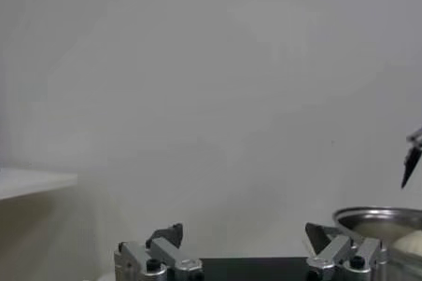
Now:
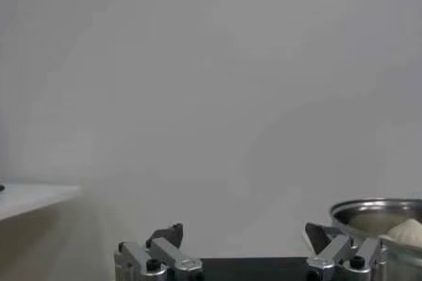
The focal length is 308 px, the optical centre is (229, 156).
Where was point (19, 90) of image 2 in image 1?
[23, 73]
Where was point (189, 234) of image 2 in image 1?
[189, 235]
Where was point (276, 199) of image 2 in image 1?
[278, 201]
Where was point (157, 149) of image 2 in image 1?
[158, 143]
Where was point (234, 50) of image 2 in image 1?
[244, 46]
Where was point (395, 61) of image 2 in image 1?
[409, 67]
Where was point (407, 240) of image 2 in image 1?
[414, 251]
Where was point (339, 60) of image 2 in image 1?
[351, 62]
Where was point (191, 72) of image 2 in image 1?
[199, 65]
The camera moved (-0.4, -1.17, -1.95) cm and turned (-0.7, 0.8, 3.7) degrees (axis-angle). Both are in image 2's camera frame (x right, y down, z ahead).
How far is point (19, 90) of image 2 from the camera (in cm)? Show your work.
Match in image 1: (23, 73)
Lens distortion: small
Without the rotation = (23, 73) rotated by (0.7, -0.8, -3.7) degrees = (11, 82)
Disparity in x = 11 − 19 = -8 px, too small to triangulate
Depth by eye ≈ 67.3 cm
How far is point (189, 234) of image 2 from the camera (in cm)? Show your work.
Match in image 1: (189, 235)
Lens distortion: small
Without the rotation = (189, 235) rotated by (0.7, -0.8, -3.7) degrees = (190, 234)
Disparity in x = 190 − 189 = 1 px, too small to triangulate
Depth by eye ≈ 68.8 cm
